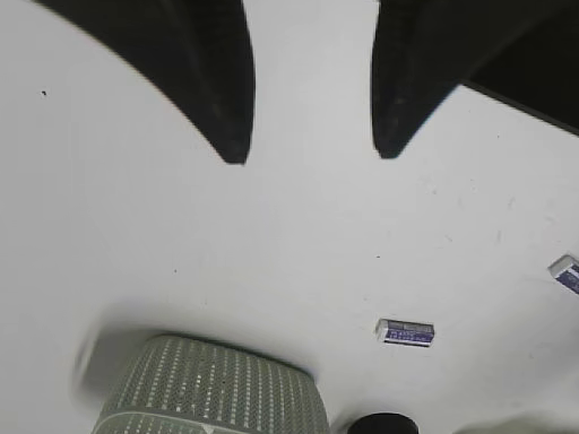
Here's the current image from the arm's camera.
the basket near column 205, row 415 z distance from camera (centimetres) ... 42.8
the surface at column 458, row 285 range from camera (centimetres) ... 45.9
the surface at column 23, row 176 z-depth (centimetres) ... 39.7
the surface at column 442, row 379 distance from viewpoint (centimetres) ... 53.5
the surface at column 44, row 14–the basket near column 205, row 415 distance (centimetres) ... 29.7
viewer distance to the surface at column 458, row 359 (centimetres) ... 51.7
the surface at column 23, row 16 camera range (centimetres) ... 33.2
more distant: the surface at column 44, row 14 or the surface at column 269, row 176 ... surface at column 269, row 176
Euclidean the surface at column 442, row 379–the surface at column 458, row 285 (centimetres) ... 12.7
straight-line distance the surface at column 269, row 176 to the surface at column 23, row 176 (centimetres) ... 17.2
